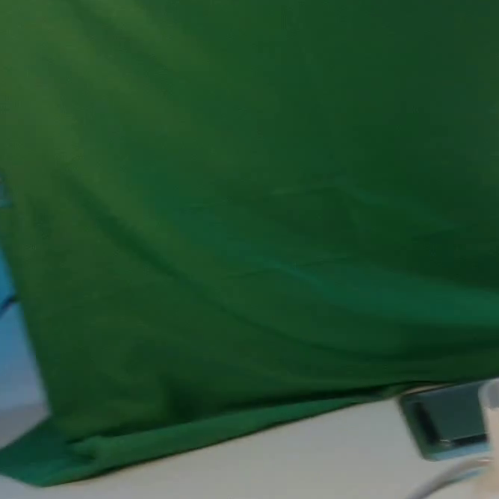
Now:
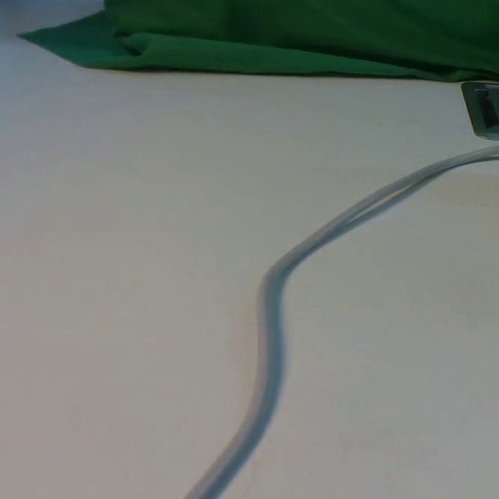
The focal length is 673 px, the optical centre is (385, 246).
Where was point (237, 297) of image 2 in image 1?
out of view
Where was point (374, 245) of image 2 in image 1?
out of view
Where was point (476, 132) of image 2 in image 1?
[423, 454]
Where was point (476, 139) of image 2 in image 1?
[425, 463]
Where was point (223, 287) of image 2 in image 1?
out of view
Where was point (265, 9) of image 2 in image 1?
[202, 385]
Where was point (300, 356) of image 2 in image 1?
out of view
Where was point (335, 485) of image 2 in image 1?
out of view
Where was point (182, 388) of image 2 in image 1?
out of view
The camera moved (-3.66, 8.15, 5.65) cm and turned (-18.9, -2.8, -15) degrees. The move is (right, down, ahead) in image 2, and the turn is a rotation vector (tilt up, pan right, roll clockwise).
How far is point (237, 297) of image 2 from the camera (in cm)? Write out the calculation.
Same point in image 1: out of view, so can't triangulate
Estimated depth ≈ 36.0 cm
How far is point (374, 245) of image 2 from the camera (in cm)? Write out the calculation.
Same point in image 1: out of view, so can't triangulate
Estimated depth ≈ 40.9 cm
